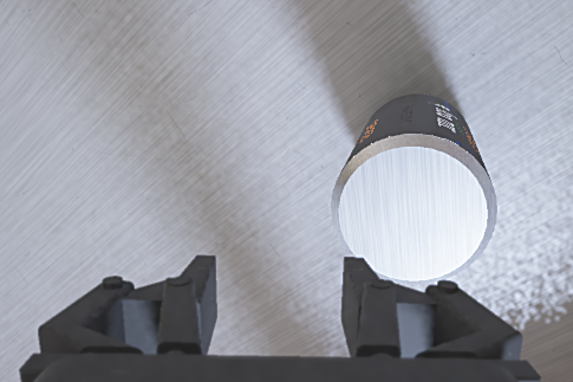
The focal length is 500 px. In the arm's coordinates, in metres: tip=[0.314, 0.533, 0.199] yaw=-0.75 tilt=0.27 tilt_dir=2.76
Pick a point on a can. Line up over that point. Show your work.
Can: at (415, 193)
Going straight down, the gripper lands at: (359, 136)
Offset right in the image ≈ 0.036 m
Offset up in the image ≈ 0.006 m (measured parallel to the ground, though from here the point appears below the landing spot)
Image right, in the arm's axes = (cos(yaw), sin(yaw)) = (cos(-0.75), sin(-0.75)) = (0.732, -0.682)
Image up, in the arm's axes = (-sin(yaw), cos(yaw)) = (0.682, 0.732)
Move = offset right · image right + offset up · image up = 0.036 · (0.732, -0.682) + 0.006 · (0.682, 0.732) = (0.030, -0.020) m
New position = tip + move = (0.314, 0.533) + (0.030, -0.020) = (0.344, 0.513) m
Length of the move = √(0.030² + (-0.020)²) = 0.036 m
Lined up before the move (within 0.02 m)? 0.036 ≥ 0.02, so no
